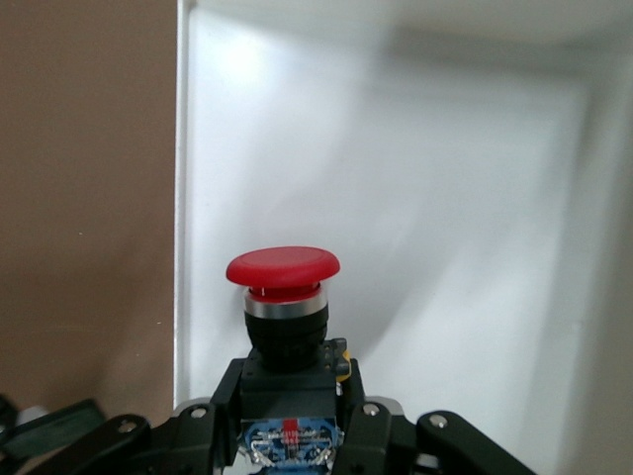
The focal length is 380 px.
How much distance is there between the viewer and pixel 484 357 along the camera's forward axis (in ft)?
0.903

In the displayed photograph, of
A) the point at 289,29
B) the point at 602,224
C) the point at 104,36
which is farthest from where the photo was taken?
the point at 104,36

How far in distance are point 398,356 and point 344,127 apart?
0.533 feet

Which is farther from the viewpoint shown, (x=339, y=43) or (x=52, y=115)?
(x=52, y=115)

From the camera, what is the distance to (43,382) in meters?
0.320

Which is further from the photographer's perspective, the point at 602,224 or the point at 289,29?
the point at 602,224

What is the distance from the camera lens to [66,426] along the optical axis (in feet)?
0.910

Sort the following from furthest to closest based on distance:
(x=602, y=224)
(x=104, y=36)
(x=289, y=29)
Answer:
(x=104, y=36) > (x=602, y=224) > (x=289, y=29)

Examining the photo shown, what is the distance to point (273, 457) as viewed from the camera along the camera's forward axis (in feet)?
0.418

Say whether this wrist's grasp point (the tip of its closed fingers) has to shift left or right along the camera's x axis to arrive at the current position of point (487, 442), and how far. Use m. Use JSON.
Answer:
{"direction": "right", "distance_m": 0.054}

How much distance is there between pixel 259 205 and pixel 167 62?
5.37 inches

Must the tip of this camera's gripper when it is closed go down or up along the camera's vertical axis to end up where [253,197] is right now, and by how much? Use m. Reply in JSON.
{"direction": "up", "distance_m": 0.086}

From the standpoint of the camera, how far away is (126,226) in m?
0.303

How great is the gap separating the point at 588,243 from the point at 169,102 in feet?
1.039

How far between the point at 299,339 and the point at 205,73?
177 mm

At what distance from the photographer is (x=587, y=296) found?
26.5cm

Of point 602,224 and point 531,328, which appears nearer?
point 602,224

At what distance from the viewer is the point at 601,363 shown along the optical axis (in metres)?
0.261

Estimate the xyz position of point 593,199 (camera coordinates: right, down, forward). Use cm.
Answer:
(18.2, -2.6, 25.0)

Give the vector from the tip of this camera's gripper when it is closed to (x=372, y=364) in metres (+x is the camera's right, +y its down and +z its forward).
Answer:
(0.049, 0.030, 0.109)

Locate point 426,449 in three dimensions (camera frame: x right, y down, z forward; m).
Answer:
(0.029, 0.057, 0.104)

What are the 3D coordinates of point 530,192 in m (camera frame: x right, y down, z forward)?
(0.142, -0.031, 0.255)

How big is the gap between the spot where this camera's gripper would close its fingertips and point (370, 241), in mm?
116

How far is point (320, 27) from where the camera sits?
9.11 inches

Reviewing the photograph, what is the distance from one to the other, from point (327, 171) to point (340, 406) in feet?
0.491

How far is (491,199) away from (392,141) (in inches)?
3.06

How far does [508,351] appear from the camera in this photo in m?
0.276
